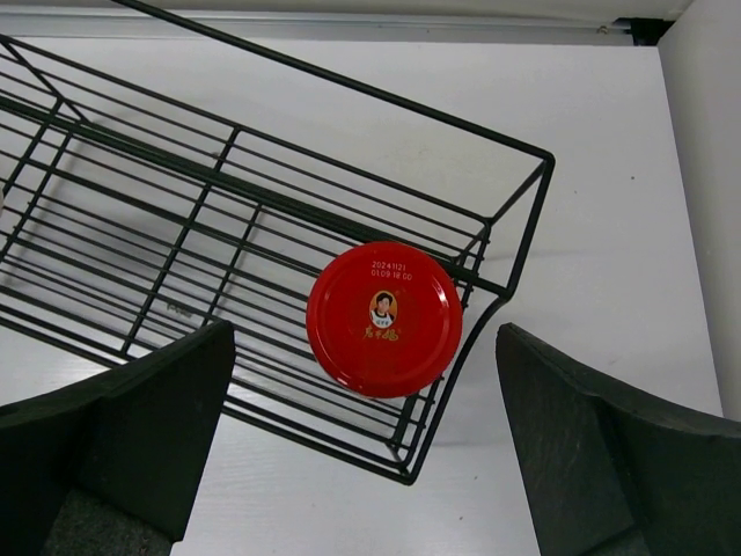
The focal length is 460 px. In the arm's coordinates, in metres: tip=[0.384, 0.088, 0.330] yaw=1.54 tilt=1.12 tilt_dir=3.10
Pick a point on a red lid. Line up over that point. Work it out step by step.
Red lid: at (384, 313)
Where the gripper would land: (364, 344)
Offset right in the image ≈ 0.009 m
Offset up in the image ≈ 0.013 m
Image right, in the arm's axes = (cos(yaw), sin(yaw)) = (cos(1.54), sin(1.54)) = (0.031, 1.000)
Image up, in the arm's axes = (-sin(yaw), cos(yaw)) = (-1.000, 0.031)
Move = offset right * image right + offset up * image up = 0.009 * (0.031, 1.000) + 0.013 * (-1.000, 0.031) = (-0.013, 0.009) m
Goal = tip + move = (0.384, 0.088) + (-0.013, 0.009) = (0.371, 0.097) m
Distance to move = sqrt((-0.013)^2 + 0.009^2) = 0.016 m
Lined up before the move (within 0.02 m)? 0.016 < 0.02, so yes
